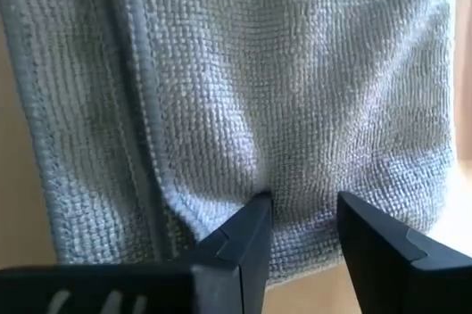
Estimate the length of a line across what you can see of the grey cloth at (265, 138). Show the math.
Physical span: about 16.5 cm
Edge pixels: (33, 138), (451, 138)
Span in the image = 451 - 33 = 418 px
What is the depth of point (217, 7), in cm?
9.9
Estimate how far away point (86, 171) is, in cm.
8.7
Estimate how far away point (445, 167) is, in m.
0.138
